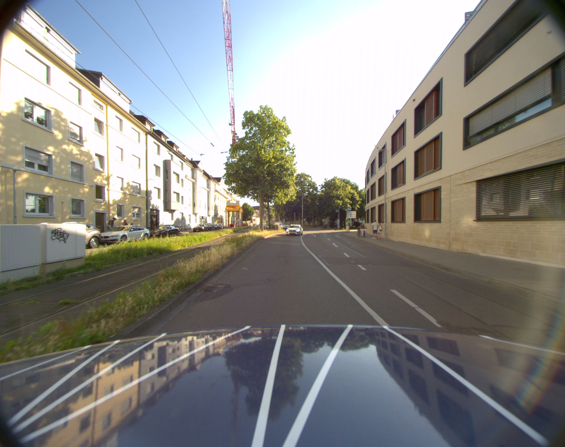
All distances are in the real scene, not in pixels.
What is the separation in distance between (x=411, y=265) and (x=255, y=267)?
24.7ft

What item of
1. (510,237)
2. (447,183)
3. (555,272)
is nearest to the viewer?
(555,272)

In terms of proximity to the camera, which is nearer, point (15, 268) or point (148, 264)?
point (15, 268)

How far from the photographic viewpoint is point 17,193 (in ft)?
39.9

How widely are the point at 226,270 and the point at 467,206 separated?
11180 mm

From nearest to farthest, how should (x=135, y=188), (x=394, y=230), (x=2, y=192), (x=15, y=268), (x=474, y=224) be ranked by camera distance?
(x=15, y=268) < (x=474, y=224) < (x=2, y=192) < (x=394, y=230) < (x=135, y=188)

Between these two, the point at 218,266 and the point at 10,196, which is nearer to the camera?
the point at 218,266

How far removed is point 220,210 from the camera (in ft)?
230

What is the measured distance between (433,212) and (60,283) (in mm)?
16716

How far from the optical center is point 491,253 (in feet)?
26.9

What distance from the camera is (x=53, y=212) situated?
46.9 feet

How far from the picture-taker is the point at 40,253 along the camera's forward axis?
17.9ft

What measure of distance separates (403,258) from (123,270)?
13474mm

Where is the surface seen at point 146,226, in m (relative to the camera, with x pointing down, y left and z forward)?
(0.08, 17.71, 25.67)

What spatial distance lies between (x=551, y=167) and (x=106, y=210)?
28.5 metres

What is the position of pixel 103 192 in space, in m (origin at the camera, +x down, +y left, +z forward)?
(-3.17, 17.23, 18.99)

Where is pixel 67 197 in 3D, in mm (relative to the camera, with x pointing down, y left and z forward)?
(-2182, 16641, 15299)

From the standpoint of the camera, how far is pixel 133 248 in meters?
9.00

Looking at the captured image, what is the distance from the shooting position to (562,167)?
577cm

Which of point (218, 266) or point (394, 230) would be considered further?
point (394, 230)

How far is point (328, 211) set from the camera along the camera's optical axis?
5831cm

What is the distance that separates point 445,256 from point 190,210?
1625 inches

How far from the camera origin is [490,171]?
807 centimetres
